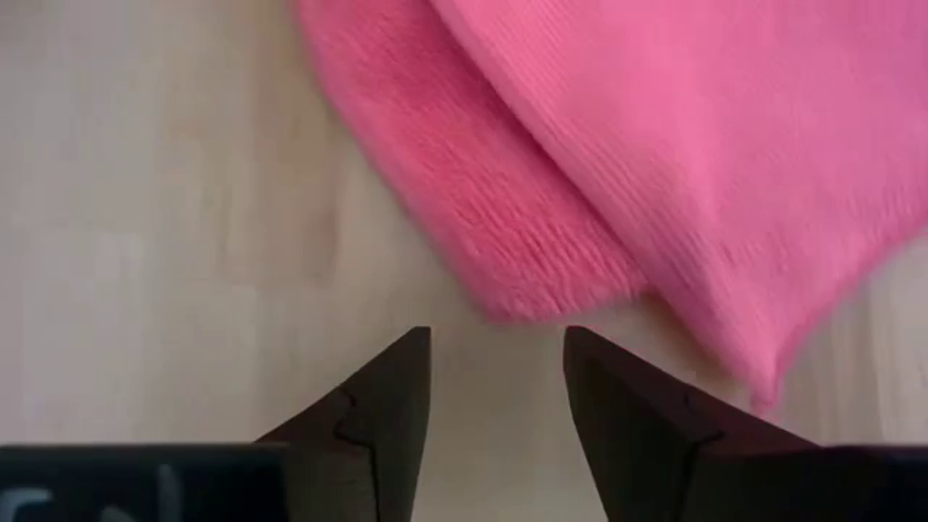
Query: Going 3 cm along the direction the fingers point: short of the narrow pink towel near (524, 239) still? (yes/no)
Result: No.
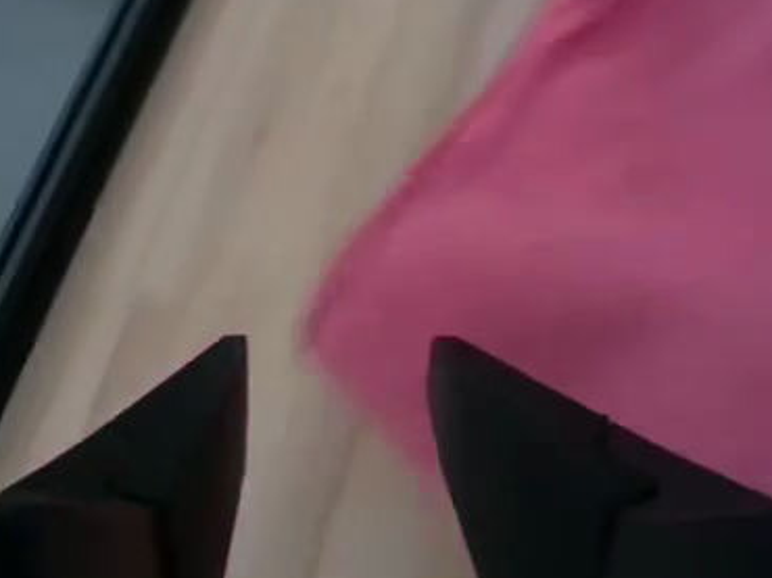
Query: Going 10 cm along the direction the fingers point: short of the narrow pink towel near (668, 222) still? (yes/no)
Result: No.
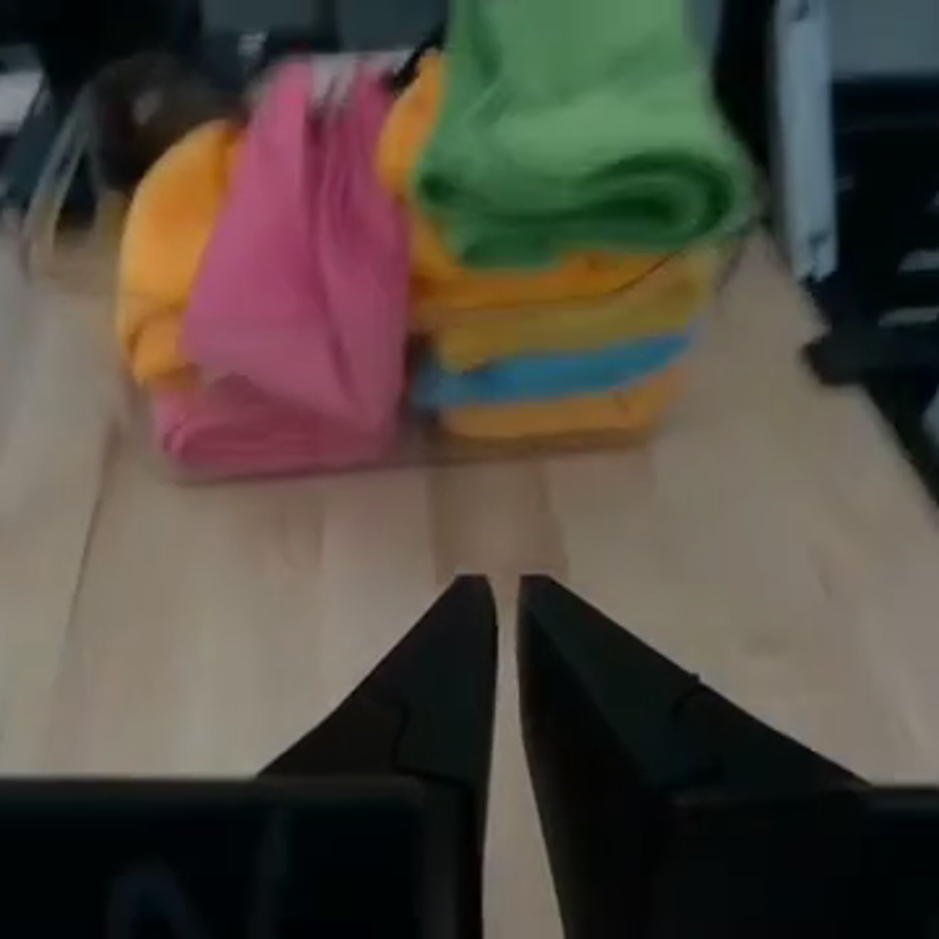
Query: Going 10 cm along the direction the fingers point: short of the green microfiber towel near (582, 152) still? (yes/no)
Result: Yes.
